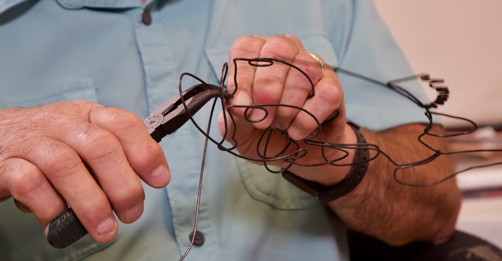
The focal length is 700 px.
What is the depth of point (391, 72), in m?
0.798
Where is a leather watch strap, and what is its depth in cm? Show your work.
Position in the image: (344, 182)
Edge pixels: (307, 192), (368, 154)
Size in pixels = sqrt((368 - 307)**2 + (192 - 154)**2) = 72 px
Actual size ~ 7.0 cm
Distance from the camera = focal length * actual size / size in pixels = 700 * 7.0 / 72 = 68.1 cm
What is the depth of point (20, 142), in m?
0.520
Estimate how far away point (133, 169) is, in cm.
52.6
